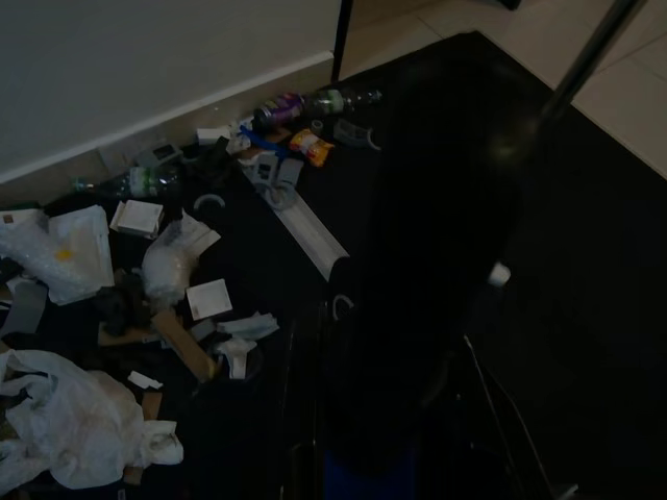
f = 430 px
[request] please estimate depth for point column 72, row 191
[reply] Approx. 0.749m.
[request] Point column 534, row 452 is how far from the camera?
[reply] Approx. 0.064m.
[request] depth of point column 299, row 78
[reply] Approx. 0.898m.
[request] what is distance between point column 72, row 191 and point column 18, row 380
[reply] Approx. 0.343m.
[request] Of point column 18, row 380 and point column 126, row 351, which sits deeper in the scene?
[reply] Point column 126, row 351.
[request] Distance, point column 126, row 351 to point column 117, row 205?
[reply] Approx. 0.270m.
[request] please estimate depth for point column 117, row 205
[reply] Approx. 0.755m.
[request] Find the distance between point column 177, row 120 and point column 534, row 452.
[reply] Approx. 0.833m.
